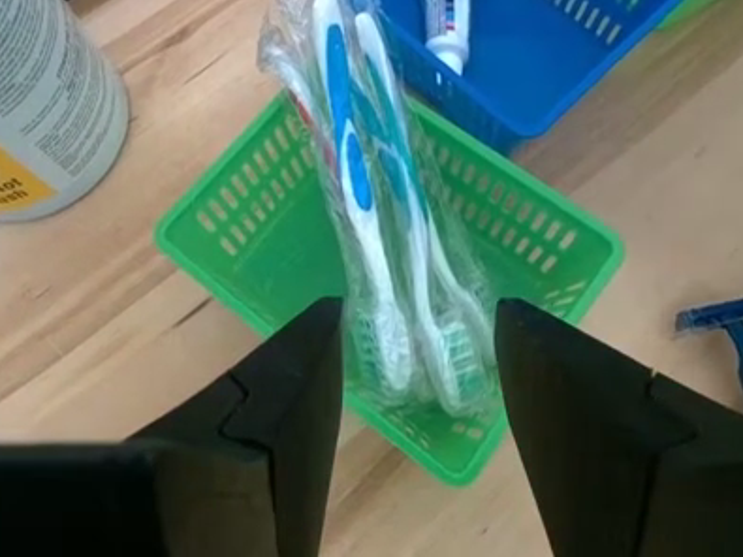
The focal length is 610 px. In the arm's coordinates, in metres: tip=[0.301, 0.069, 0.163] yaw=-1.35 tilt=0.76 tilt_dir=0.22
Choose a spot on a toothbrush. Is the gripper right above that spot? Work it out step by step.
Toothbrush: at (394, 358)
Where the gripper would land: (395, 414)
Offset right in the picture ≈ 0.000 m
Offset up in the picture ≈ 0.021 m
Picture right, in the arm's axes = (cos(yaw), sin(yaw)) = (cos(-1.35), sin(-1.35)) = (0.219, -0.976)
Picture up, in the arm's axes = (-sin(yaw), cos(yaw)) = (0.976, 0.219)
Move = offset right × picture right + offset up × picture up = 0.000 × (0.219, -0.976) + 0.021 × (0.976, 0.219) = (0.020, 0.005) m
Target = tip + move = (0.301, 0.069) + (0.020, 0.005) = (0.321, 0.074) m
Length of the move = √(0.020² + 0.005²) = 0.021 m
Lined up (within 0.02 m)? 0.021 ≥ 0.02, so no
